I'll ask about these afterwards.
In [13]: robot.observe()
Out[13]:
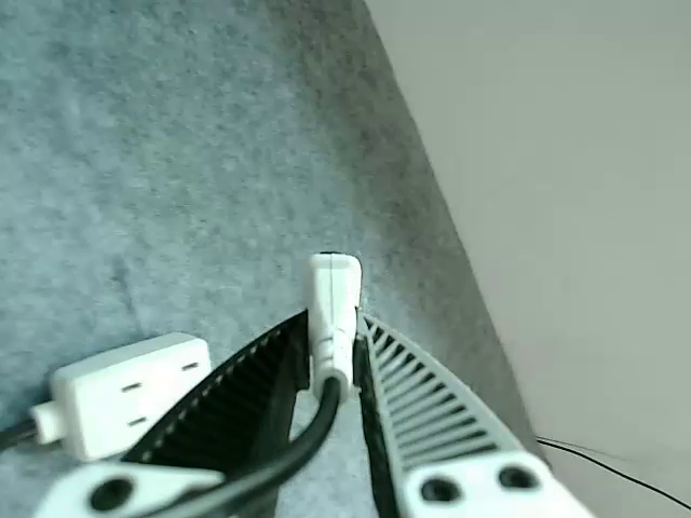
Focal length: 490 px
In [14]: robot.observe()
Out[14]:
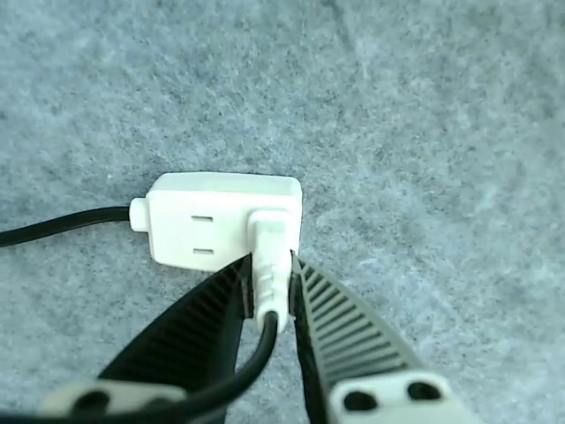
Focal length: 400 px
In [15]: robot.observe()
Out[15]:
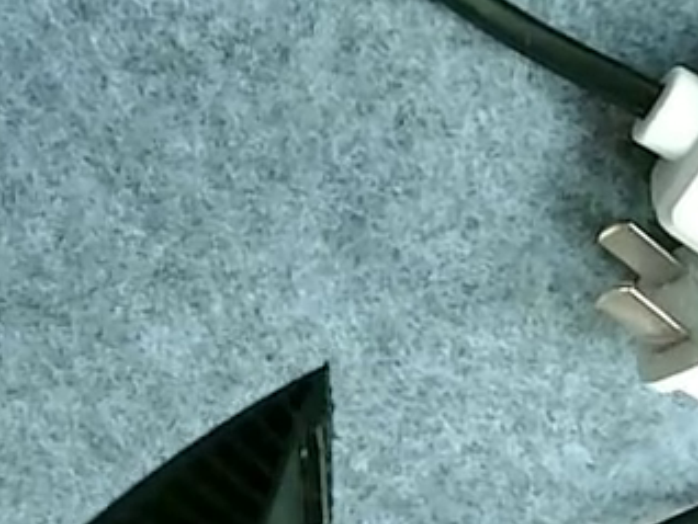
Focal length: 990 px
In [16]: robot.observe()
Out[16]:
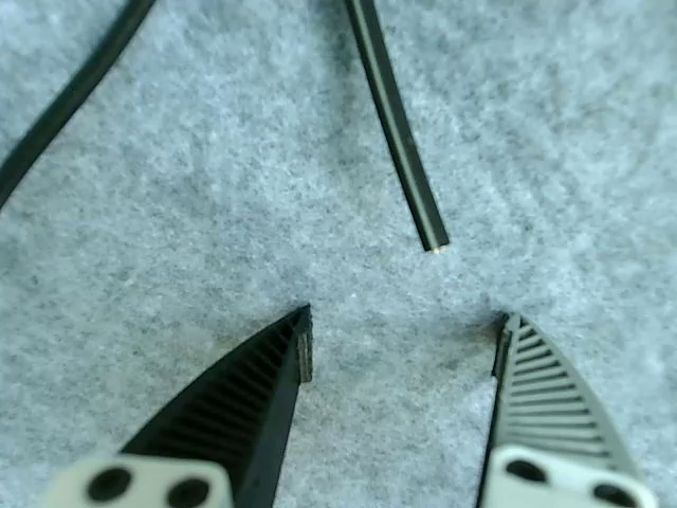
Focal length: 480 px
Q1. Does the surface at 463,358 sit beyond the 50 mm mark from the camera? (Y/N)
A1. Y

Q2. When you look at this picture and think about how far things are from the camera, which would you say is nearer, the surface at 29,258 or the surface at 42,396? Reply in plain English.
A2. Of the surface at 42,396 and the surface at 29,258, the one nearer the lens is the surface at 29,258.

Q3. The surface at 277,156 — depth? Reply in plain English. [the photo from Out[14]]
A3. The surface at 277,156 is at a depth of 118 mm.

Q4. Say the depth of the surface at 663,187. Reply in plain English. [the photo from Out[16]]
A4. The depth of the surface at 663,187 is 95 mm.

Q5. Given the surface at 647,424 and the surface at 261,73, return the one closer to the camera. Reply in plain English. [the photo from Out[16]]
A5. Weighing the surface at 647,424 against the surface at 261,73 for camera distance, the nearer is the surface at 261,73.

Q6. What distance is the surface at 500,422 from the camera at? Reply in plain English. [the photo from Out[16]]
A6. Along the camera's viewing axis, the surface at 500,422 is 85 mm out.

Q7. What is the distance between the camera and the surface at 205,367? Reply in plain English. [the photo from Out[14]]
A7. The estimated depth of the surface at 205,367 from the camera is 86 mm.

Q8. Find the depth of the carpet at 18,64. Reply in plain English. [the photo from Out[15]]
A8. The estimated depth of the carpet at 18,64 from the camera is 147 mm.

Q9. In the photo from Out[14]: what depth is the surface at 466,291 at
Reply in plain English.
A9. From the lens, the surface at 466,291 is about 133 mm away.

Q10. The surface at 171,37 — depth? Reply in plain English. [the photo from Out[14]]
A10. From the look of it, the surface at 171,37 is 106 mm from the camera.

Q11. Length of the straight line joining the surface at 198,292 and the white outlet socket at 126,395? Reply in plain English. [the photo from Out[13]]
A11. The segment joining the surface at 198,292 and the white outlet socket at 126,395 has a length of 57 mm.

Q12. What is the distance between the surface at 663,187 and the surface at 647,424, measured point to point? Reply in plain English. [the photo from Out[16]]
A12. The 3D distance between the surface at 663,187 and the surface at 647,424 comes to 72 mm.

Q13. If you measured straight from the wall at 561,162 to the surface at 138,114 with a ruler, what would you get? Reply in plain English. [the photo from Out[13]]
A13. A straight line from the wall at 561,162 to the surface at 138,114 would be 265 mm long.

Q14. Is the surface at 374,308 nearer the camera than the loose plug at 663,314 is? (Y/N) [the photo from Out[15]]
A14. N

